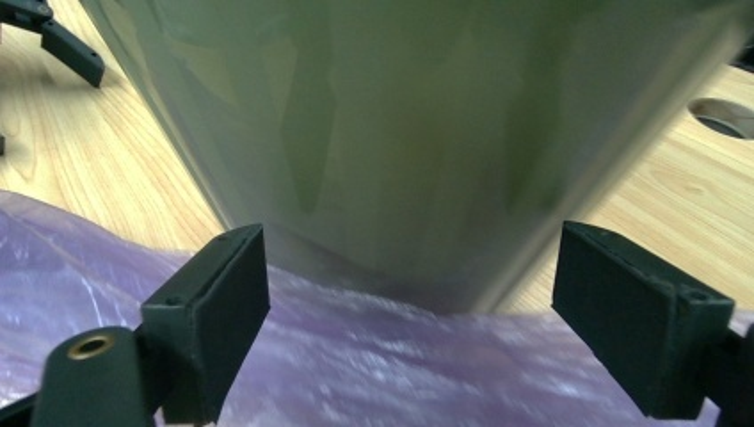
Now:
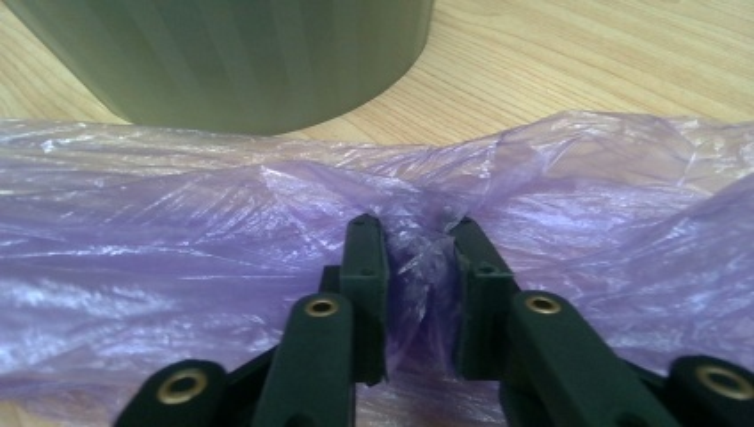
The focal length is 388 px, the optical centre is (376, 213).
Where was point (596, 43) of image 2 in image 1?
[631, 224]
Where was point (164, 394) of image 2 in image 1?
on the gripper
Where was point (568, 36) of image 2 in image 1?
[607, 213]
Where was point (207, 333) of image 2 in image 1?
out of view
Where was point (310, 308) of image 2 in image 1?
on the gripper
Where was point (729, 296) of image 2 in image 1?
out of view
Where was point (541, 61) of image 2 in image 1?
hidden
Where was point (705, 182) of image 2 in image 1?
hidden
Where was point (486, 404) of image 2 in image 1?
out of view
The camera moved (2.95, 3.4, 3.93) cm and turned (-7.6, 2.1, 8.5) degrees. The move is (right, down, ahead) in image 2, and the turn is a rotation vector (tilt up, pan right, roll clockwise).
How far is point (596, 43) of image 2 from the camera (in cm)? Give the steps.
In image 1: (631, 224)
Lens distortion: small
With the camera's turn undone = (631, 224) rotated by (7.6, -2.1, -8.5) degrees = (609, 136)
Disparity in y = 136 - 43 = 93 px
Pixels from centre = 136 - 213 = -77 px
Depth = (focal length * move down - pixels from centre * move ahead) / disparity = (388 * 3.4 - (-77) * 3.93) / 93 = (1319.2 - (-302.61)) / 93 = 1621.81 / 93 = 17.4 cm
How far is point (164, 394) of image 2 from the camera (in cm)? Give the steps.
In image 1: it moves with the camera, so can't triangulate
Estimated depth ~ 5.3 cm
